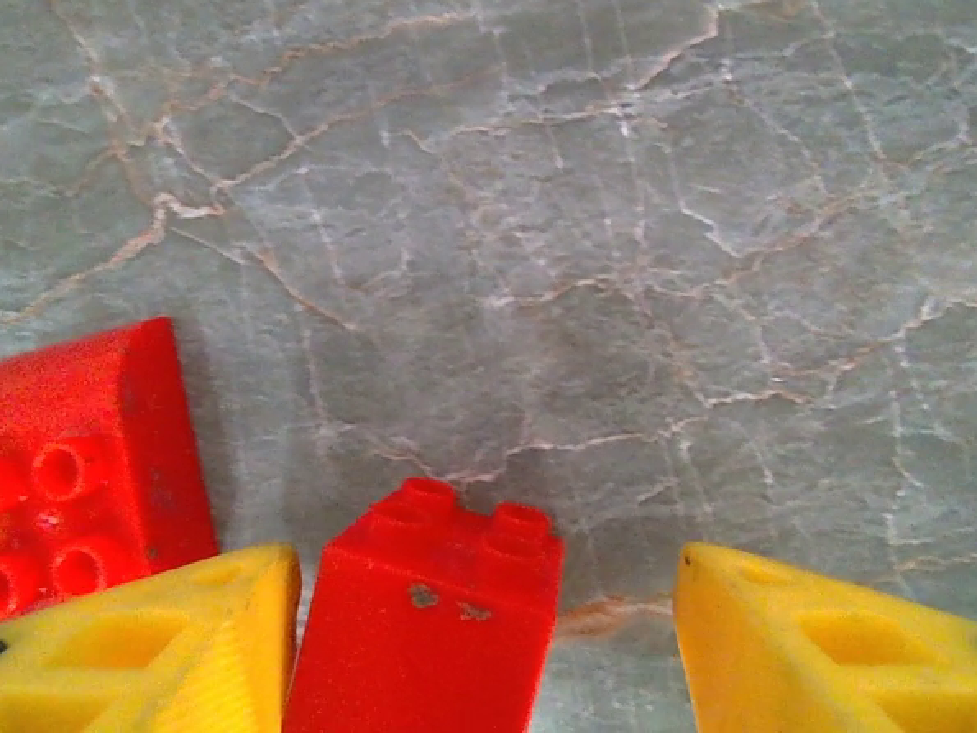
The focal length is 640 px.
**how far do I still have to push forward to be even with the rounded red brick at pixel (77, 452)**
That'd be 12 millimetres.

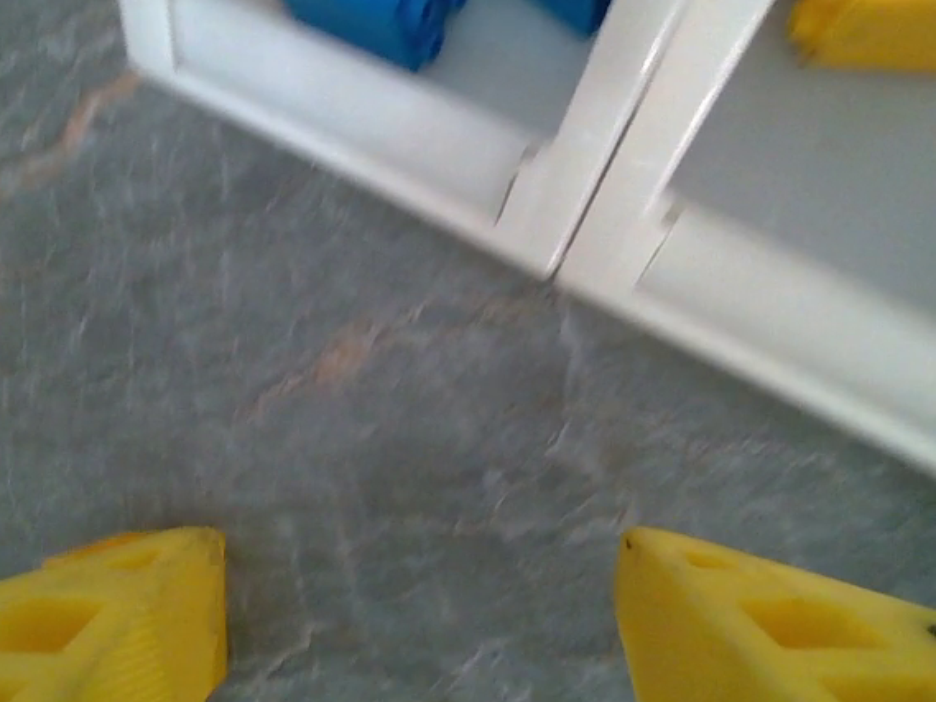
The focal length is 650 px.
**how far do I still have to push forward to be even with the yellow brick at pixel (871, 0)**
That'd be 83 millimetres.

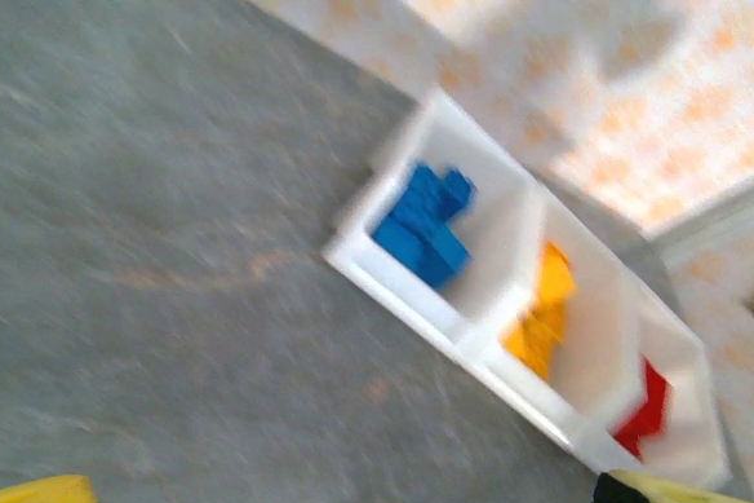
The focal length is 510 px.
**how far do I still have to push forward to be even with the tray at pixel (406, 291)**
That'd be 243 millimetres.

